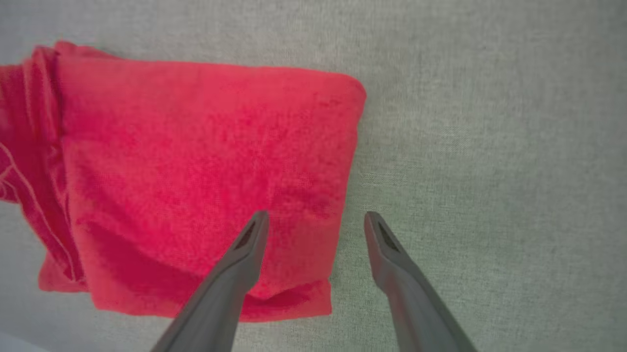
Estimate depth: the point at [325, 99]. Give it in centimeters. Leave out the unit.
12
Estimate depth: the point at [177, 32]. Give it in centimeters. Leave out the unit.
16
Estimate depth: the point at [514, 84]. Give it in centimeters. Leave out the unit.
14
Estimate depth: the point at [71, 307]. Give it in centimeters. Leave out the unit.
19
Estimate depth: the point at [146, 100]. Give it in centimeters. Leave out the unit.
14
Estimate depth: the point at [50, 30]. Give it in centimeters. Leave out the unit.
18
